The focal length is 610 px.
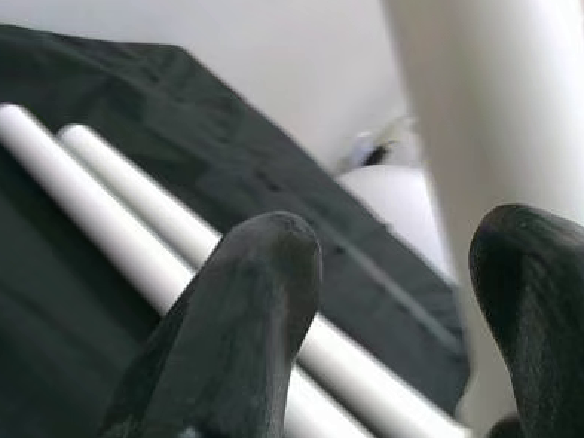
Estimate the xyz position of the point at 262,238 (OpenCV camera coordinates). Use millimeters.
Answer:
(-4, 3, 84)

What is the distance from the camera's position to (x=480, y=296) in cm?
9.4

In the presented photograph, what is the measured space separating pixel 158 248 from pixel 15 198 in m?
0.105

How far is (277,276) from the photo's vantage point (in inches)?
3.08

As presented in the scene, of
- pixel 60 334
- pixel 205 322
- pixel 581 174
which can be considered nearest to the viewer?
pixel 205 322

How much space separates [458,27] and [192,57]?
0.717m

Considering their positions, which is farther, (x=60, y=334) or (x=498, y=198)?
(x=60, y=334)

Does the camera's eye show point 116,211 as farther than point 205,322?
Yes

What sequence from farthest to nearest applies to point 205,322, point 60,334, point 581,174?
point 60,334 > point 581,174 > point 205,322

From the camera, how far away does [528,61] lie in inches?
4.48

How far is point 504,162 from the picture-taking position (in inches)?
4.60

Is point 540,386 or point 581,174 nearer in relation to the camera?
point 540,386

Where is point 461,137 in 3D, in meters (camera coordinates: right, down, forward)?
(0.034, -0.017, 0.119)

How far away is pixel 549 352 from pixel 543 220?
0.023 m

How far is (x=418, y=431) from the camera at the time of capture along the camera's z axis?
1.292 ft

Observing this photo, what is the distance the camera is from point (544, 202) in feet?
0.381

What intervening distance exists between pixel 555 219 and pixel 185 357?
56 mm

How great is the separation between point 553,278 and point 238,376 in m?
0.039

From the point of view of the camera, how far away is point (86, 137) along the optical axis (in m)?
0.473

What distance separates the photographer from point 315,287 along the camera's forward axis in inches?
3.98

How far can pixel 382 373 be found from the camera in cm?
41.3

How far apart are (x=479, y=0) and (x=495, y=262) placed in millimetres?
56

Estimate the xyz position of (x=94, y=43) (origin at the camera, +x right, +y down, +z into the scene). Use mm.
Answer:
(-216, -192, 674)
